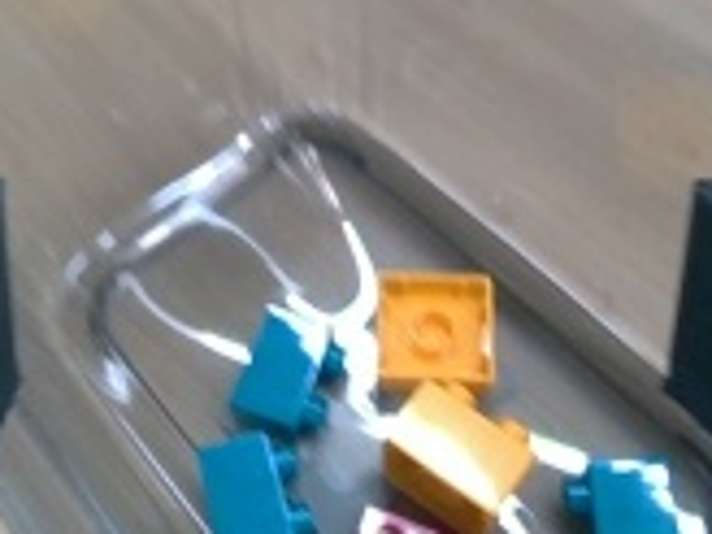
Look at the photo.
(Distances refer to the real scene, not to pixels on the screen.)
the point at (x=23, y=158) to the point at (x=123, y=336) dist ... 6.2 cm.
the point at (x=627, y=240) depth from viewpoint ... 27.0 cm.
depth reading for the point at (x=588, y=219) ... 27.6 cm.
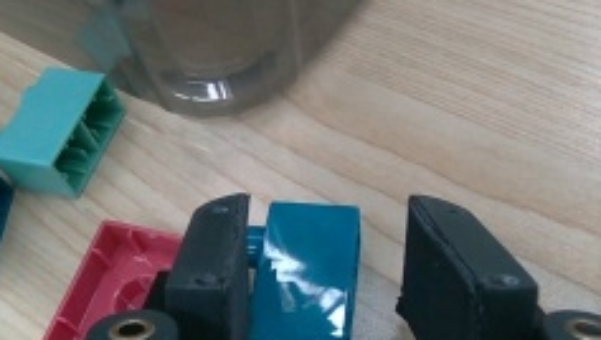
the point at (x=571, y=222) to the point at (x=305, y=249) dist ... 6.6 cm.
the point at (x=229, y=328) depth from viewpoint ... 7.0 cm.
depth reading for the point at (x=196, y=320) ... 6.9 cm.
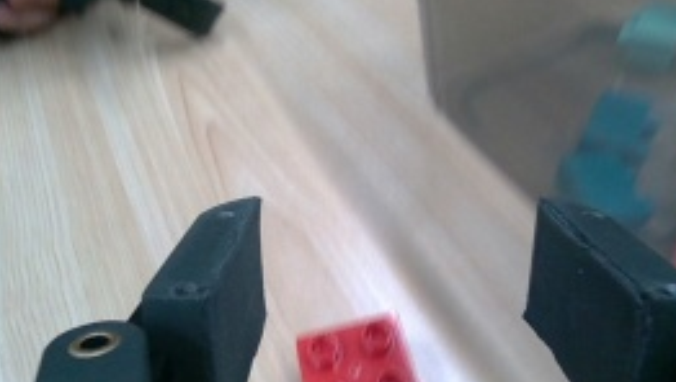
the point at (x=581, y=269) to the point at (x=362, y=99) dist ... 19.7 cm.
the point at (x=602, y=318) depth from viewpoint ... 7.6 cm.
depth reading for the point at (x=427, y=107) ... 26.0 cm.
